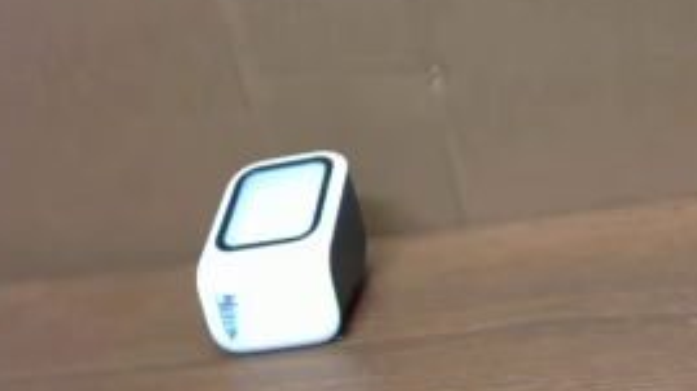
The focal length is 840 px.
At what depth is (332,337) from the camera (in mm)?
545

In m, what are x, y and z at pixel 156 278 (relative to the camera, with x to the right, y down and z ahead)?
(-0.156, 0.071, 0.742)

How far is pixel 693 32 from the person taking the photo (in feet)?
1.824

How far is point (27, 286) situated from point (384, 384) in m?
0.446

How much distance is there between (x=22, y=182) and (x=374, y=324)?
0.397 meters

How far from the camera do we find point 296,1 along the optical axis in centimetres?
64.4

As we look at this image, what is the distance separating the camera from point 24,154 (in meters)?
0.784

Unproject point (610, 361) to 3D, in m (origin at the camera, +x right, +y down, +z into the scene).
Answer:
(0.141, 0.089, 0.434)

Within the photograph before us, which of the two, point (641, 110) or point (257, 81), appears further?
point (257, 81)

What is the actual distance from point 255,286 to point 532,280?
178 mm

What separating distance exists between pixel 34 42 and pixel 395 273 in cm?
34.9

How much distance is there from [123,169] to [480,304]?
36.0 centimetres

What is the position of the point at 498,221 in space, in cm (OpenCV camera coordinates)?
(12.0, 2.0, 65.8)

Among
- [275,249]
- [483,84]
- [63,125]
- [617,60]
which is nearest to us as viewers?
[275,249]

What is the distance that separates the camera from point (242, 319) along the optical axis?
552 millimetres

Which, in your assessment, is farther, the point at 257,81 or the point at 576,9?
the point at 257,81

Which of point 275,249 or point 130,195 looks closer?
point 275,249

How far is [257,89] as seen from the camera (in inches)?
26.89

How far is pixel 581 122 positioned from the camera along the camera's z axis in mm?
607

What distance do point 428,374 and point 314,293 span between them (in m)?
0.095

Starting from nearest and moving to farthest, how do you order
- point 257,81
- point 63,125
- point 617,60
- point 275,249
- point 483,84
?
1. point 275,249
2. point 617,60
3. point 483,84
4. point 257,81
5. point 63,125

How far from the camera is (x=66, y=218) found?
2.618ft

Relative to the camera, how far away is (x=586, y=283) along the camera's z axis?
52.2 cm
